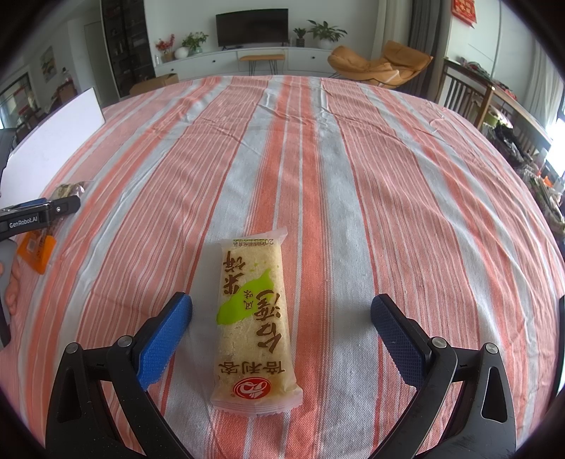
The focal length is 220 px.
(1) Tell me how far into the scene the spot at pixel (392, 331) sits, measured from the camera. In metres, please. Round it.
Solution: around 0.08 m
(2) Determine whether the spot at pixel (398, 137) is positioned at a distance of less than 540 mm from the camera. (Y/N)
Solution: Y
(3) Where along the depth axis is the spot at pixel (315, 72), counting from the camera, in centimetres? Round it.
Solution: around 198 cm
